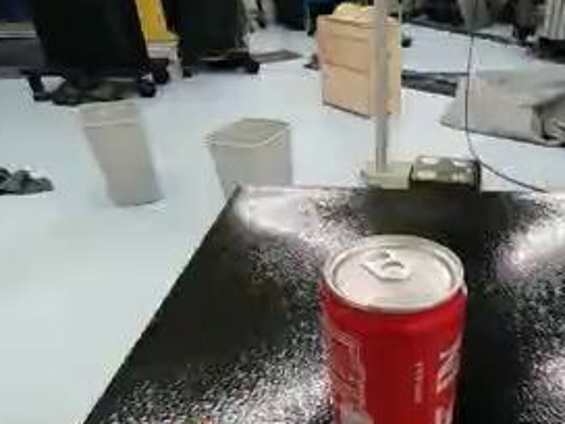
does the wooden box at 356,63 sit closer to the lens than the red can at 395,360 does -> No.
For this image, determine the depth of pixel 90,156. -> Around 3.25 metres.
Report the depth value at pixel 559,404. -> Around 0.24 metres.
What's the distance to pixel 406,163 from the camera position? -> Around 2.76 metres.
